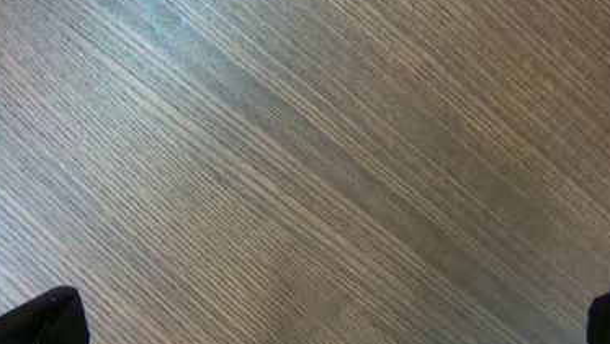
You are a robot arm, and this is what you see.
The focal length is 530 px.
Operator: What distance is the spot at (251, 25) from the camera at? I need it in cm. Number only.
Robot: 21.8
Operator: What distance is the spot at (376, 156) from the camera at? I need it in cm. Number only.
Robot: 22.3
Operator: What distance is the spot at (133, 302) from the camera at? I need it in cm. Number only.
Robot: 23.0
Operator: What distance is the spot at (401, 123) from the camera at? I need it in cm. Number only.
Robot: 22.1
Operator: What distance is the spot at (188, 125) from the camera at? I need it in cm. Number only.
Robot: 22.3
